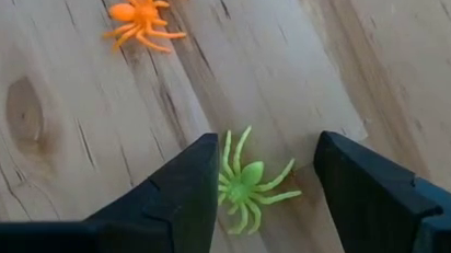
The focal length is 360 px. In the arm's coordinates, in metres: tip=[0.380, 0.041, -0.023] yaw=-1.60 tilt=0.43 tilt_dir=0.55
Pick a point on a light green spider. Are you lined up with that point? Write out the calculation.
Light green spider: at (249, 185)
Spot straight below the gripper: (276, 147)
Error right in the picture ≈ -0.005 m
Error up in the picture ≈ -0.007 m
Picture right, in the arm's axes = (cos(yaw), sin(yaw)) = (cos(-1.60), sin(-1.60)) = (-0.029, -1.000)
Picture up, in the arm's axes = (-sin(yaw), cos(yaw)) = (1.000, -0.029)
Move = error right · picture right + error up · picture up = -0.005 · (-0.029, -1.000) + (-0.007) · (1.000, -0.029) = (-0.007, 0.005) m
Target = tip + move = (0.380, 0.041) + (-0.007, 0.005) = (0.373, 0.046) m
Distance to move = √((-0.007)² + 0.005²) = 0.009 m
Lined up (within 0.02 m)? 0.009 < 0.02, so yes
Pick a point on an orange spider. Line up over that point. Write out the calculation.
Orange spider: at (142, 13)
Spot straight below the gripper: (276, 147)
Error right in the picture ≈ -0.035 m
Error up in the picture ≈ 0.039 m
Picture right, in the arm's axes = (cos(yaw), sin(yaw)) = (cos(-1.60), sin(-1.60)) = (-0.029, -1.000)
Picture up, in the arm's axes = (-sin(yaw), cos(yaw)) = (1.000, -0.029)
Move = error right · picture right + error up · picture up = -0.035 · (-0.029, -1.000) + 0.039 · (1.000, -0.029) = (0.040, 0.034) m
Target = tip + move = (0.380, 0.041) + (0.040, 0.034) = (0.420, 0.075) m
Distance to move = √(0.040² + 0.034²) = 0.052 m
Lined up already (within 0.02 m)? 0.052 ≥ 0.02, so no
